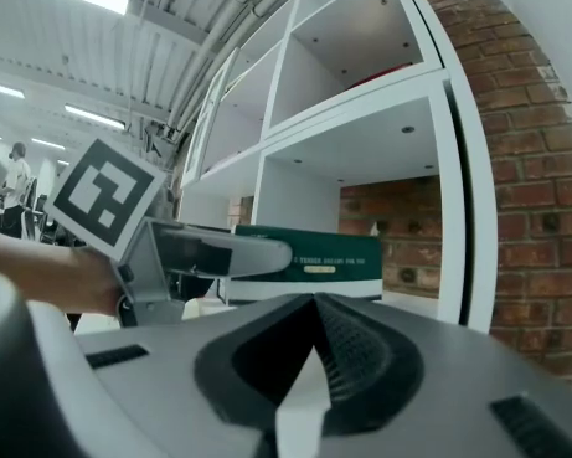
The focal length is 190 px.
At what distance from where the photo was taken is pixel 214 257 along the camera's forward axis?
13.3cm

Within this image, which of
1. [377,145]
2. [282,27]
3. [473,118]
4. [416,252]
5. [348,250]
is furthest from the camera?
[282,27]

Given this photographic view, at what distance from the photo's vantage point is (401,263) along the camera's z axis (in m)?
0.397

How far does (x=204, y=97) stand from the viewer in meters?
1.825

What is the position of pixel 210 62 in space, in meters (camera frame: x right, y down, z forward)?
(-0.886, -1.739, 1.515)

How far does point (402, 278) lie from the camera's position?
39.3 centimetres

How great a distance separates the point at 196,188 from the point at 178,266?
737 mm

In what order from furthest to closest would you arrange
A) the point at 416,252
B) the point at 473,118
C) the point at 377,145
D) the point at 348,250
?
the point at 416,252 > the point at 377,145 > the point at 348,250 > the point at 473,118

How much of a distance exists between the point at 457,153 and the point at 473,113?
4.0 centimetres

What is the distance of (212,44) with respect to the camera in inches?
42.56

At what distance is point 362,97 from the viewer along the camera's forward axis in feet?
0.542

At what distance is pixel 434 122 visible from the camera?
10.9 cm

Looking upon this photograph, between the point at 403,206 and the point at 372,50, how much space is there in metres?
0.410

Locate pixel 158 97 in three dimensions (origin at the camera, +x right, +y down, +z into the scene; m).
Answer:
(-2.107, -1.974, 2.286)

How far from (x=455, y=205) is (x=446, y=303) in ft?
0.232

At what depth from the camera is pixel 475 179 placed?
0.089 meters

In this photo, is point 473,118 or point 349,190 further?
point 349,190

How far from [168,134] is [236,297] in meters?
3.678

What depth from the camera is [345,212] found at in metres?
0.529

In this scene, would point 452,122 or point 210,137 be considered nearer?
point 452,122

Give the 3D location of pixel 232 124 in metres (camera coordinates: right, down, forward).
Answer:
(-0.224, -0.408, 0.673)

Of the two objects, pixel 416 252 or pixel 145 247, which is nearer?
pixel 145 247

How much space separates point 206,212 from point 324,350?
934 millimetres
